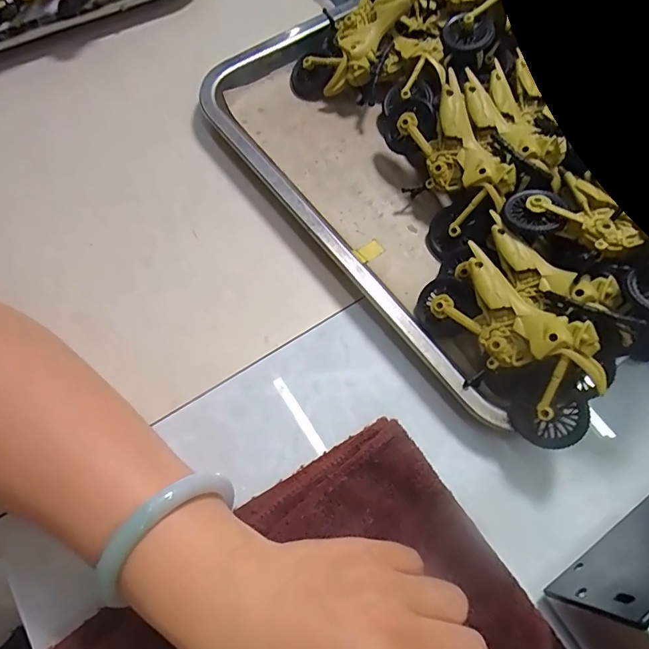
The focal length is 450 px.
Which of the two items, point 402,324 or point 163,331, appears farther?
point 163,331

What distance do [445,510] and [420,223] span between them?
192 millimetres

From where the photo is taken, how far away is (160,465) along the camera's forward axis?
220 mm

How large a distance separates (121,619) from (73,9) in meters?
0.410

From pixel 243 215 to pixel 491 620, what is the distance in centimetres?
28.6

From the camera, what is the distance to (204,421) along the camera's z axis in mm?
263

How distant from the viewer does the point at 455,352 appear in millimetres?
285

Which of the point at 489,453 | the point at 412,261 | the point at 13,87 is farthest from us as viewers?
the point at 13,87

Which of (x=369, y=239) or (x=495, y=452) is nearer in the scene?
(x=495, y=452)

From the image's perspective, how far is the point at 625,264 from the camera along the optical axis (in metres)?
0.245

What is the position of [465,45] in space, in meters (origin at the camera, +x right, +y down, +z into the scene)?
(0.105, -0.208, 0.328)

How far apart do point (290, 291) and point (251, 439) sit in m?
0.129

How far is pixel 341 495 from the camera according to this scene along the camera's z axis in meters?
0.240

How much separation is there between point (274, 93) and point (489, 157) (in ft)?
0.600

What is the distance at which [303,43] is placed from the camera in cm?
37.2

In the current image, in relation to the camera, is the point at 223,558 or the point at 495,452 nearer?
the point at 223,558

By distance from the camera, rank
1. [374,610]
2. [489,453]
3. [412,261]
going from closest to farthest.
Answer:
[374,610], [489,453], [412,261]

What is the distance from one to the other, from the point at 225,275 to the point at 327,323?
0.088m

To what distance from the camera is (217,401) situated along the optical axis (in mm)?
268

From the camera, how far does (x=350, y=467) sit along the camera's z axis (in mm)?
245

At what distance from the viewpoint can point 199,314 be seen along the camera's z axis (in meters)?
0.322

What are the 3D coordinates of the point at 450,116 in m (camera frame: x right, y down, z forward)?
(0.083, -0.138, 0.292)

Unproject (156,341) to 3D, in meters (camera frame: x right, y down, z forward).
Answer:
(-0.118, 0.012, 0.316)
